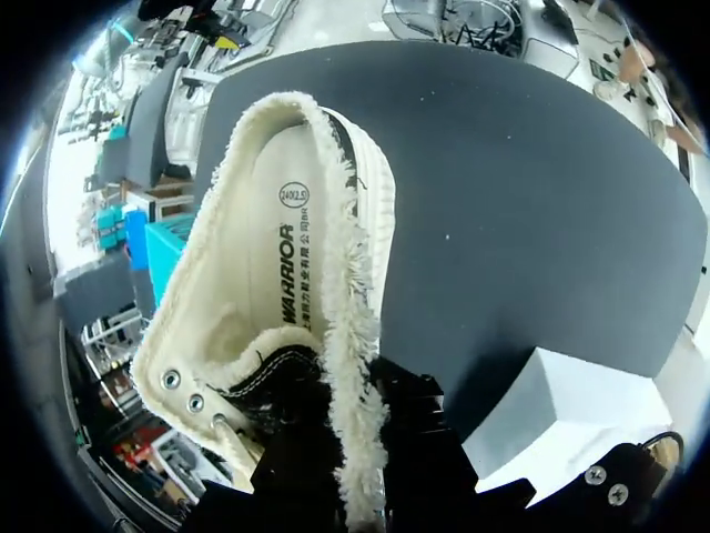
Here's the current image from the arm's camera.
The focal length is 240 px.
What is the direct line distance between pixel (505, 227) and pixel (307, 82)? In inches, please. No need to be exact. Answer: 14 inches
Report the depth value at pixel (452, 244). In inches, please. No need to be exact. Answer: 11 inches
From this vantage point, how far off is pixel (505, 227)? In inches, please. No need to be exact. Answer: 9 inches
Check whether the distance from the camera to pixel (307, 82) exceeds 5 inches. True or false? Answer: True
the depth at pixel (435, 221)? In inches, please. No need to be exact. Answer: 11 inches
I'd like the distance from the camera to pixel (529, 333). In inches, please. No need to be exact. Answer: 10 inches
